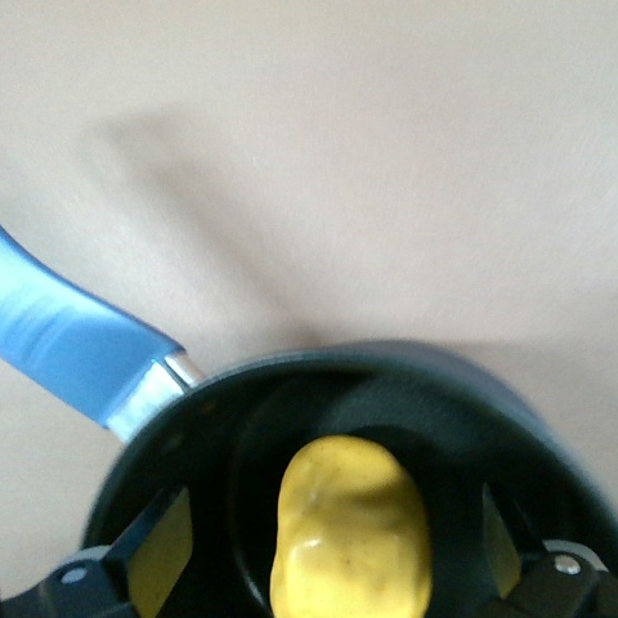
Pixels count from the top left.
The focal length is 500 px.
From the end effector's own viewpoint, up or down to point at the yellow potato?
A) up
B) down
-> B
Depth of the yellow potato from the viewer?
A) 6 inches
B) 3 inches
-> A
